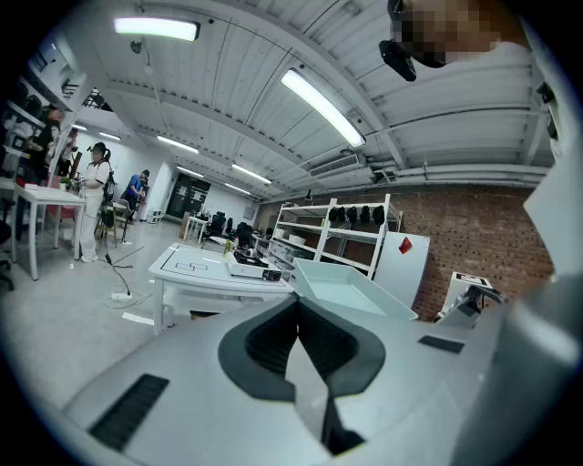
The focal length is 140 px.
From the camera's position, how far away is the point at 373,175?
215.3 cm

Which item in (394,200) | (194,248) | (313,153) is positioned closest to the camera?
(194,248)

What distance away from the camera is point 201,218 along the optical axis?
475.5 centimetres

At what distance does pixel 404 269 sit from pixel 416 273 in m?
0.139

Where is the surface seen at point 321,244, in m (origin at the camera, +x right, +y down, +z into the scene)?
(0.480, 0.214, 2.387)

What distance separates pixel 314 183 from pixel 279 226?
1.743 metres

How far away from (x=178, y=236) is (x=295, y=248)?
13.124 ft

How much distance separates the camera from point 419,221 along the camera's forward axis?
1.687 meters

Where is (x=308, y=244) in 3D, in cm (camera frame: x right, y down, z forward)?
(38.5, 32.2, 361.8)

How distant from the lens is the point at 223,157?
3864 millimetres

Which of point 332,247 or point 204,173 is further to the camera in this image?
point 204,173

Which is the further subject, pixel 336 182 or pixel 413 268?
pixel 336 182

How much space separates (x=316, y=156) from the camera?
2.424m

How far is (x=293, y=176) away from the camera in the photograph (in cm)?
402.4

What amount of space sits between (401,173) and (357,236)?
1.224 m

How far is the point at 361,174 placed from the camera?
7.479ft

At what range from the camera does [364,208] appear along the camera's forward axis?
70.08 inches

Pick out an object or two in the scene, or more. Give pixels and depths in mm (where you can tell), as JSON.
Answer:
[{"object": "pan", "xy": [351, 288]}, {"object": "stove", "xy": [250, 266], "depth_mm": 807}]
